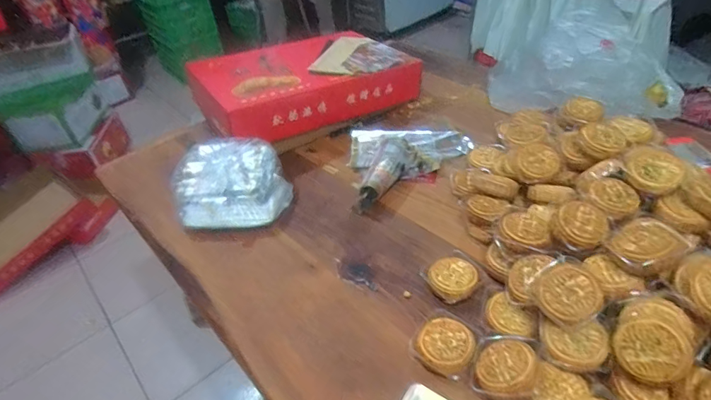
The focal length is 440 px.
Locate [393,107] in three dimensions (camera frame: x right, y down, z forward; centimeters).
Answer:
(8.8, -21.4, 102.2)

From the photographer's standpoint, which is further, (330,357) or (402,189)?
(402,189)

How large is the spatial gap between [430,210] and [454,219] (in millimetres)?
45

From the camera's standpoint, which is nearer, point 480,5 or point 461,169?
point 461,169

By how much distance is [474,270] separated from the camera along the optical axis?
2.024 feet

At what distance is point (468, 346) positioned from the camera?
0.522 metres

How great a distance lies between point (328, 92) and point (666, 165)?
1.984 feet

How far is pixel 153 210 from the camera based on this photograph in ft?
2.813

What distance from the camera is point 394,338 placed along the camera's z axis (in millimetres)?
571

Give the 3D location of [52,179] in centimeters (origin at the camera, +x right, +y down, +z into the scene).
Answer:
(-143.2, -9.9, 207.9)

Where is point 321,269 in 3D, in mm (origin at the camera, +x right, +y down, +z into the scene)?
(-52, 107, 678)

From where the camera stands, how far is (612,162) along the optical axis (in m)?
0.641

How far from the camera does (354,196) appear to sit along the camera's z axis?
793mm

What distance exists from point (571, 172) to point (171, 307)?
134.8cm

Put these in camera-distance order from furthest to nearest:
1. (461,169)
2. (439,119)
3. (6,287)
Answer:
(6,287)
(439,119)
(461,169)

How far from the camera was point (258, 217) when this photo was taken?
0.756 metres

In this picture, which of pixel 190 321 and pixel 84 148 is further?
pixel 84 148

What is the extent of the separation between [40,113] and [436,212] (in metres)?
2.252

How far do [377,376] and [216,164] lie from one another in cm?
46.3

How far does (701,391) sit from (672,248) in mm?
146

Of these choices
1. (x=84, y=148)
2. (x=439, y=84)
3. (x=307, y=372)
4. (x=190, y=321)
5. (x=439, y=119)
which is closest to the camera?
(x=307, y=372)

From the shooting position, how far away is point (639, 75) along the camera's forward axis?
0.862 metres

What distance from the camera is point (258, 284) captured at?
66.8cm
